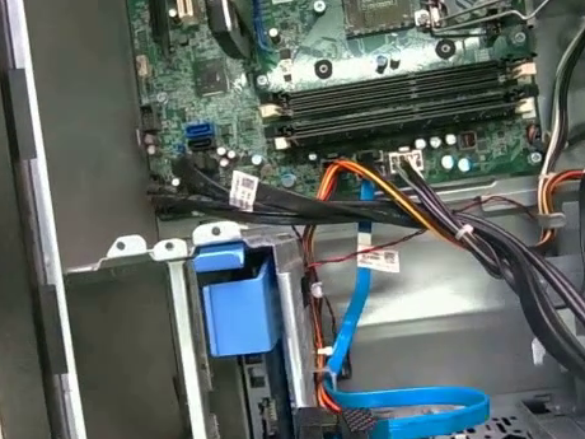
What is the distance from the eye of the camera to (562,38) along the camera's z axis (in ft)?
1.017

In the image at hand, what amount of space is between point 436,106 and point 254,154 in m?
0.115

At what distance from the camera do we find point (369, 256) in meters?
0.268

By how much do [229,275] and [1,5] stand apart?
12.4cm

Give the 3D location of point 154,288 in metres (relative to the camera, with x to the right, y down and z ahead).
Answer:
(-0.087, 0.044, 0.320)

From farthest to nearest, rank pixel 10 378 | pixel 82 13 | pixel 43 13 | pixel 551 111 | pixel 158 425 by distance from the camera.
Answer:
pixel 551 111, pixel 158 425, pixel 82 13, pixel 43 13, pixel 10 378

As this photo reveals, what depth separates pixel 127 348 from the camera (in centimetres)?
26.6

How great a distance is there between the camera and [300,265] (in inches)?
9.84

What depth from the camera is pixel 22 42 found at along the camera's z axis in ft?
0.586

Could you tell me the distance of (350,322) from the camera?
10.40 inches

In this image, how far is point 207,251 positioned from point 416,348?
198 millimetres

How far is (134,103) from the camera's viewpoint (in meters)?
0.316

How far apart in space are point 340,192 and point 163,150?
0.118 meters

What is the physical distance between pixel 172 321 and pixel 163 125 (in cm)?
12.9

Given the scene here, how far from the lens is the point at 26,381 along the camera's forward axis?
0.172m

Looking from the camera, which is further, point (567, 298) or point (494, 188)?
point (494, 188)

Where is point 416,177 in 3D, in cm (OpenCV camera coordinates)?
(6.6, -2.2, 26.9)

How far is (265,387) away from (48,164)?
119 millimetres

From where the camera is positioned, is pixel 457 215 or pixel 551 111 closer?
pixel 457 215

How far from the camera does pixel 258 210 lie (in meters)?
0.261

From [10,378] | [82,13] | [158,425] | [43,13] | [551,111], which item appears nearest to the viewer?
[10,378]

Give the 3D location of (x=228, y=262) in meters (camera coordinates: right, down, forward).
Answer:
(-0.022, 0.015, 0.177)
